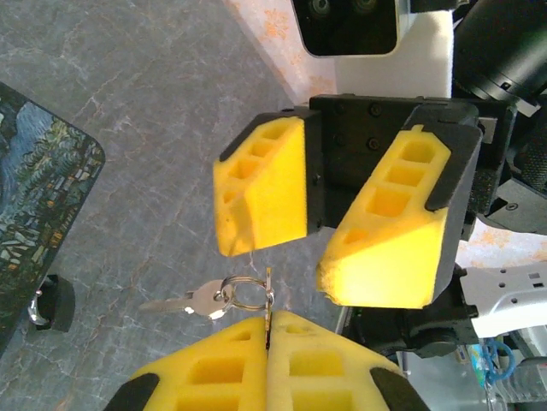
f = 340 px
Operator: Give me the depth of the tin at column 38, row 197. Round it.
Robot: Maybe 7 inches.
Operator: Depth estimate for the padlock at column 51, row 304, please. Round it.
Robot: The depth is 7 inches.
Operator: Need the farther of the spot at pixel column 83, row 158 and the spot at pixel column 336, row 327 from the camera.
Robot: The spot at pixel column 336, row 327, it's more distant.
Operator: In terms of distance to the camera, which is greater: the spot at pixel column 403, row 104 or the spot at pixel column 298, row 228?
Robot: I'd go with the spot at pixel column 298, row 228.
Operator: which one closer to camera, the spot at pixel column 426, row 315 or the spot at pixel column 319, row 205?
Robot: The spot at pixel column 319, row 205 is in front.
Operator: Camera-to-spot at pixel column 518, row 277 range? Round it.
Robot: Depth: 14 inches.
